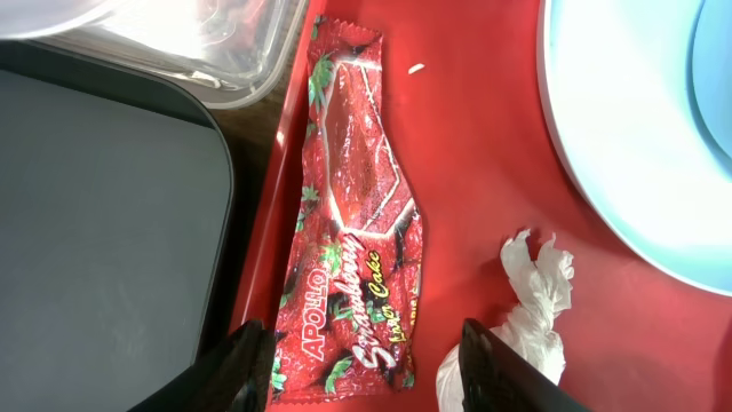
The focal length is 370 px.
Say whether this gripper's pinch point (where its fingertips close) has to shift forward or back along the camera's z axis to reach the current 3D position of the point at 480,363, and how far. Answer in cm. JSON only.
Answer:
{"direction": "back", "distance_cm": 1.9}

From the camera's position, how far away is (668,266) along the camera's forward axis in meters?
0.128

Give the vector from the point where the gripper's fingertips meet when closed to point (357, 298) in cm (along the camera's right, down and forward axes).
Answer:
(-0.3, 0.0, 4.1)

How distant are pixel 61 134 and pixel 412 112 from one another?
12.5 cm

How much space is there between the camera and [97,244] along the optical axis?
0.136 m

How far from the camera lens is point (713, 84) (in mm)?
120

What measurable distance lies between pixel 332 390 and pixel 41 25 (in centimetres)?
16.5

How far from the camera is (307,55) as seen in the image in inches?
4.65

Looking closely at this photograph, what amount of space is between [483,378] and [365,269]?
6.4cm

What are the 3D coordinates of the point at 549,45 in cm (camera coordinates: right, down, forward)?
(6.3, -5.5, 12.6)

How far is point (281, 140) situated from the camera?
121mm

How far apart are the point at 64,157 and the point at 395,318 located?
0.436ft

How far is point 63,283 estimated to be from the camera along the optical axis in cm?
13.8

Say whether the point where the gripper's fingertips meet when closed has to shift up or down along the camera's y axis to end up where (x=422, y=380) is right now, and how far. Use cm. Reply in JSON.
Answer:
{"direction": "down", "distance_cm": 3.7}

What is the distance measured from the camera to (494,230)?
14.3cm

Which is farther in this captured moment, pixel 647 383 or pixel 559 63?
pixel 647 383

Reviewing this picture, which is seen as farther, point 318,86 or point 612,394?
point 612,394

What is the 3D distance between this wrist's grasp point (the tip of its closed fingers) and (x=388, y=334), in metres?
0.047

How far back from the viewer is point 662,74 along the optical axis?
133 mm

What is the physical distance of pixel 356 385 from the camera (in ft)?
0.469

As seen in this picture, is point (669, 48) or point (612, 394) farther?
point (612, 394)

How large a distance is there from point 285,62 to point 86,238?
3.86 inches

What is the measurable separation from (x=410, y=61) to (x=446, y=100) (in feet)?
0.063

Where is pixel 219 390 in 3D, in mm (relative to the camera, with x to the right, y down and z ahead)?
(-26, 32, 65)

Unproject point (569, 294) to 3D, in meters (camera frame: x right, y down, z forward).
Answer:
(0.071, 0.031, 0.129)
